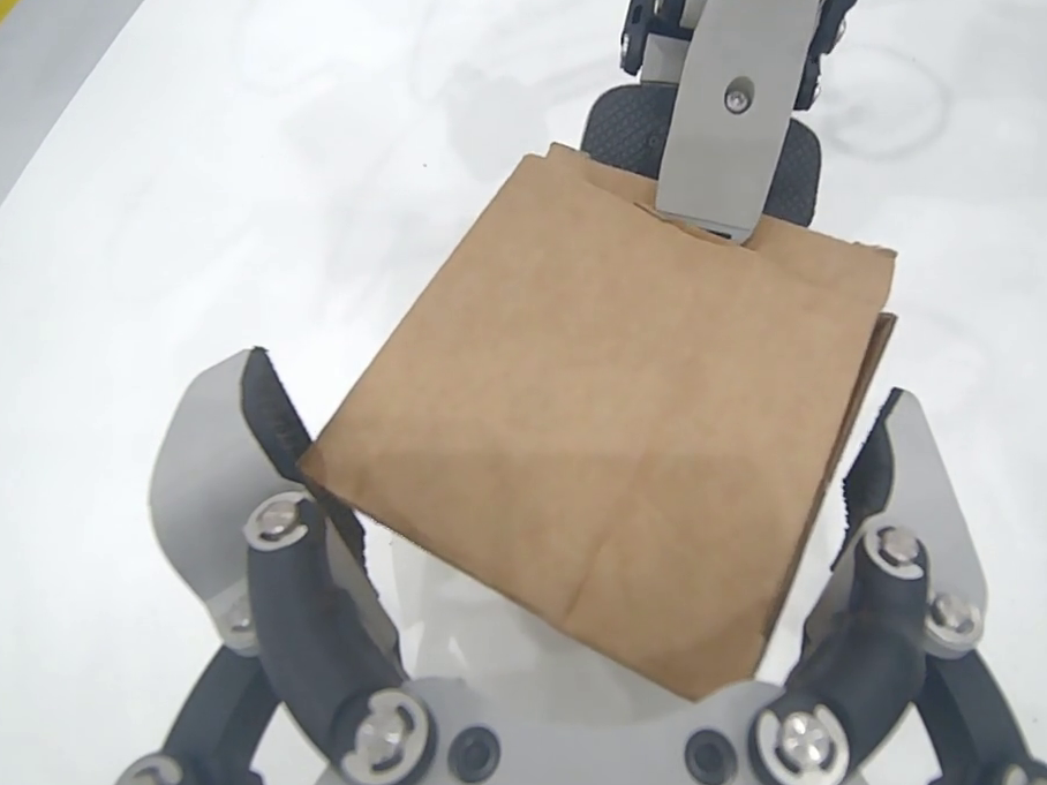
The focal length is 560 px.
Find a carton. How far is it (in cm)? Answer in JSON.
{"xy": [619, 432], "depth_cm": 9.5}
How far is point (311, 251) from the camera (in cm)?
20.6
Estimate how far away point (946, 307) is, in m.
0.195
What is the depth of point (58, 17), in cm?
128.5
